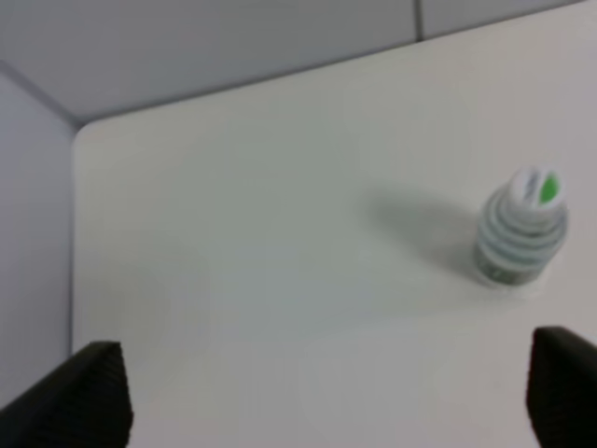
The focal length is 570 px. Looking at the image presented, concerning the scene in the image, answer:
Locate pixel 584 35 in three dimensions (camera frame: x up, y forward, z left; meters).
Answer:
(0.174, 0.538, -0.269)

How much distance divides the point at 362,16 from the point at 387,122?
0.103 meters

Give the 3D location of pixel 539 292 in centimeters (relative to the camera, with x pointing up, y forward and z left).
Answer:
(-5.8, 45.9, -19.4)

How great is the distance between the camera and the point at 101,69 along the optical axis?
569 mm

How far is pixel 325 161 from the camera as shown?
1.794ft

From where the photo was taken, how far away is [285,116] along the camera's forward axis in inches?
22.68

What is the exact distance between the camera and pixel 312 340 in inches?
19.00

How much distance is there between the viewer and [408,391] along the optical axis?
451 millimetres

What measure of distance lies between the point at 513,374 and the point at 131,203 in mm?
386

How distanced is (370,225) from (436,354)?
0.125m

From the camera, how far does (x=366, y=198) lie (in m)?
0.523

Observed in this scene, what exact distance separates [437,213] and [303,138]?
0.496 ft

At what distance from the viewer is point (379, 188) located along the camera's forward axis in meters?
0.524

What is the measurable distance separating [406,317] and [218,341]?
164 mm

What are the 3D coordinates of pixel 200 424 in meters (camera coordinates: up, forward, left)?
(-0.170, 0.475, 0.081)

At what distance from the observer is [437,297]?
0.475 metres

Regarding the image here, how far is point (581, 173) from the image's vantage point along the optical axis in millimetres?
489

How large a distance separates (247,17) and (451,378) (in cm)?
36.2
